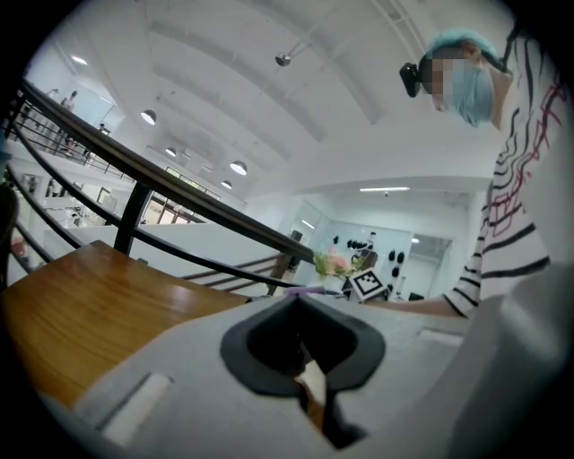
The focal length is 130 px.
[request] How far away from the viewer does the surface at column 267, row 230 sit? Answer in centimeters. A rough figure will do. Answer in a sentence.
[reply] The surface at column 267, row 230 lies at roughly 62 cm from the camera.
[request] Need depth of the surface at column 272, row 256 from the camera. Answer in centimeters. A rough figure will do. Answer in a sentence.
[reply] The surface at column 272, row 256 appears at a camera distance of 253 cm.
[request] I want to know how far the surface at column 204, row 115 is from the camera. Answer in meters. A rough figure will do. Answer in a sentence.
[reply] Looking through the camera, the surface at column 204, row 115 is about 3.11 m away.
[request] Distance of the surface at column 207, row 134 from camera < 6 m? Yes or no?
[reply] Yes.
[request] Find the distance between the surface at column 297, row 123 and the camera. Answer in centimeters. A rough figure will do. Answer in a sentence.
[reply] Measured from the camera, the surface at column 297, row 123 is 309 cm away.
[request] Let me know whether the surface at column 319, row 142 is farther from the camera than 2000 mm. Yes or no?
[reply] Yes.
